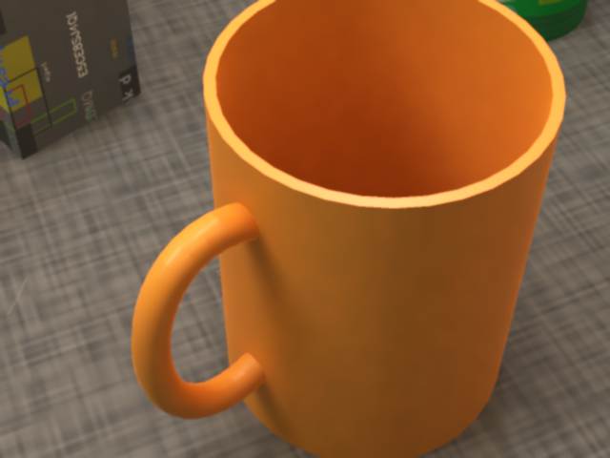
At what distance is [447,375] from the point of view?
0.286m

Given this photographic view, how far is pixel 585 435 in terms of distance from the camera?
32.0cm

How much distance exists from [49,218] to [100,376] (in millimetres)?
74

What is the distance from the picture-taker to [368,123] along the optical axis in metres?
0.326

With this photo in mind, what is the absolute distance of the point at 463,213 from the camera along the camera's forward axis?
9.21 inches

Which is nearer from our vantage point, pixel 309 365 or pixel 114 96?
pixel 309 365

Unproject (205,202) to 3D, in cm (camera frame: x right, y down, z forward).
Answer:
(-3.7, -1.0, 38.5)

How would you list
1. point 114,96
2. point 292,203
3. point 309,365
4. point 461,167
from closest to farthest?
point 292,203
point 309,365
point 461,167
point 114,96

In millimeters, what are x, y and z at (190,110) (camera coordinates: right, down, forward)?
(-47, -48, 420)

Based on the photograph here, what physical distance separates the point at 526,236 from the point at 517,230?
0.47 inches

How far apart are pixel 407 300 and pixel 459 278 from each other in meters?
0.014

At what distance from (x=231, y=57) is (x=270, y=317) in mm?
70

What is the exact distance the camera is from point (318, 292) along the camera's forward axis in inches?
10.05

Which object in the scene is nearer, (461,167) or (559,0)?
(461,167)

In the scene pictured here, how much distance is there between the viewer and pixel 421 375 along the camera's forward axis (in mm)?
281

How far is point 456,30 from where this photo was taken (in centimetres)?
29.1

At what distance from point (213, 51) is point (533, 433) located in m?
0.155

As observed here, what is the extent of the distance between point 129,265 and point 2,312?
0.046 meters

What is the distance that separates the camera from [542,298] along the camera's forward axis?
356 mm

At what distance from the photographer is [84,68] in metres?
0.395

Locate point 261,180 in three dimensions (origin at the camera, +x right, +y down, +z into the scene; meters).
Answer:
(-0.010, -0.011, 0.238)

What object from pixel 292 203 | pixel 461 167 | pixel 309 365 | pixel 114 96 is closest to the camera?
pixel 292 203

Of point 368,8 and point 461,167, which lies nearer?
point 368,8
